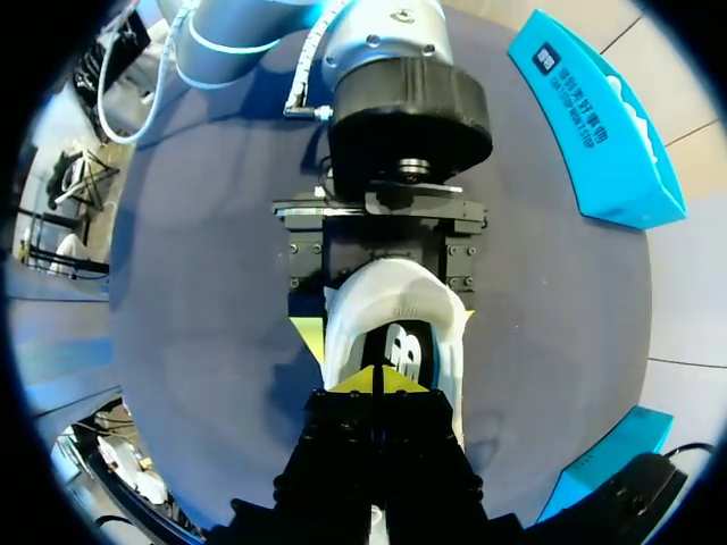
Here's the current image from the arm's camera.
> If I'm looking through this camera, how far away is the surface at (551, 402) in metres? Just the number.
0.208
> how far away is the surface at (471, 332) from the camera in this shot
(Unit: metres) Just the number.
0.202
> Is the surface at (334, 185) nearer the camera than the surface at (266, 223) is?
yes
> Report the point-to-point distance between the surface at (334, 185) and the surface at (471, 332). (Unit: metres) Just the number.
0.167
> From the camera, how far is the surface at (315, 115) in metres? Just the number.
0.124
